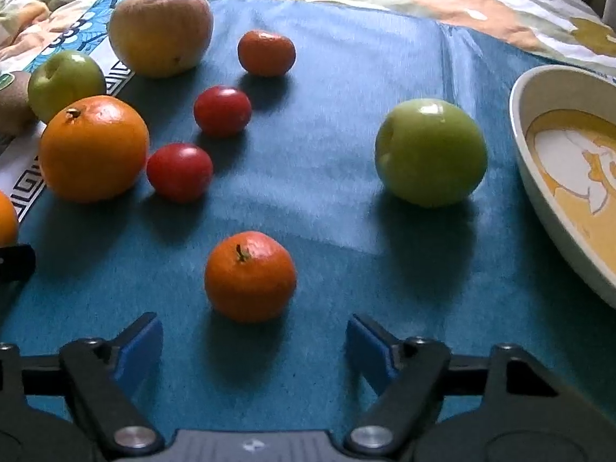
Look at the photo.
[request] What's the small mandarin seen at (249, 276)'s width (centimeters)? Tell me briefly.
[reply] 3.6cm or so.
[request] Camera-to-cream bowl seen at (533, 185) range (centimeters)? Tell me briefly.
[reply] 15.6cm, roughly.
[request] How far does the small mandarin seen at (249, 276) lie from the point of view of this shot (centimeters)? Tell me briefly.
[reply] Close to 14.8cm.
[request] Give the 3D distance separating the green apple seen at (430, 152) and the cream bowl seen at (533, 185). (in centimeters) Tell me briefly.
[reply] Somewhere around 5.7cm.
